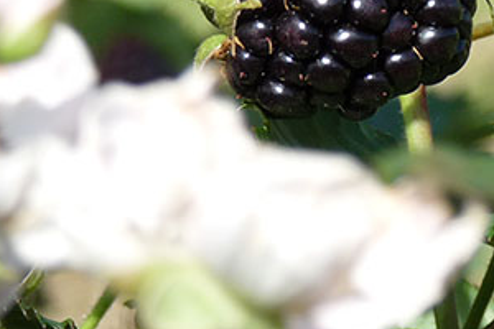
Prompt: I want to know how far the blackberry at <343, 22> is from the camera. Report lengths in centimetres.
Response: 28.3 centimeters from the camera.

